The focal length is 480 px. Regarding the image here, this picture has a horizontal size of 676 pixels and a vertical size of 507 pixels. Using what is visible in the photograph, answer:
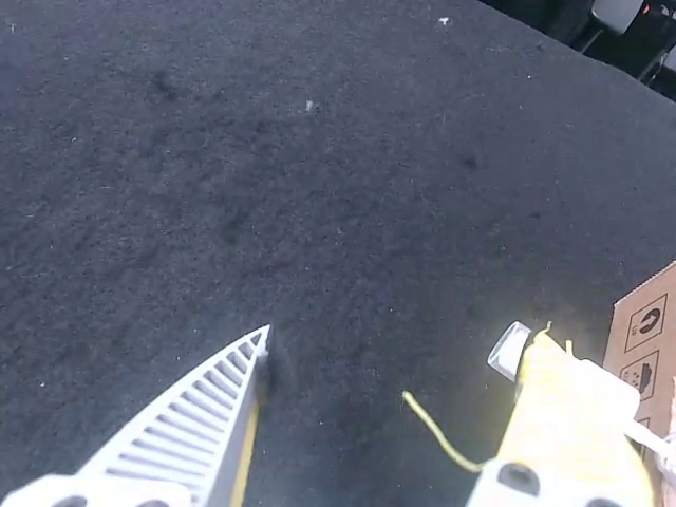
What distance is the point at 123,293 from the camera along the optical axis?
0.678 feet

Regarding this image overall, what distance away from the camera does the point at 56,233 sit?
215mm

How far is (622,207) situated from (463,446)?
188 mm

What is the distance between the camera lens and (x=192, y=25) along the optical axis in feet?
1.00

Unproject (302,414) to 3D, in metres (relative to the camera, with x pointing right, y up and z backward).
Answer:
(-0.010, -0.067, -0.194)

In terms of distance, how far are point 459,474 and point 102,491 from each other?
6.18 inches

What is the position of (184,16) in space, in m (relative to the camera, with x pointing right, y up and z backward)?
(-0.091, 0.148, -0.309)

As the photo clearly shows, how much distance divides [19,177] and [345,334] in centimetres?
16.9

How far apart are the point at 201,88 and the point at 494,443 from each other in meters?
0.24

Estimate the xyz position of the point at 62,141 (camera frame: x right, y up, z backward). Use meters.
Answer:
(-0.132, 0.053, -0.241)

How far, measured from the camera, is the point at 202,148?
256 millimetres

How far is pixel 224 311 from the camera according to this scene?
21.0 centimetres

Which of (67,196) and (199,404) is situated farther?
(67,196)

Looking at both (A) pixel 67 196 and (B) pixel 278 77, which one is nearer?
(A) pixel 67 196

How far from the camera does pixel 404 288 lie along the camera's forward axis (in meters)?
0.23

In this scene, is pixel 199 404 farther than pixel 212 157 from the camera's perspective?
No

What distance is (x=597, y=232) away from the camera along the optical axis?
27.8 cm

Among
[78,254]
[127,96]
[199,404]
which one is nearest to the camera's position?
[199,404]

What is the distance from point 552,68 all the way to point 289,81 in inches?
8.04

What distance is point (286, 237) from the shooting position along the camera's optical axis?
0.777ft

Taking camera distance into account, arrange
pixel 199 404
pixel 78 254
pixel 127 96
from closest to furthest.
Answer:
pixel 199 404 < pixel 78 254 < pixel 127 96

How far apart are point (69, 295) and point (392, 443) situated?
0.15 m

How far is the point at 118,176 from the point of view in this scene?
0.24 metres
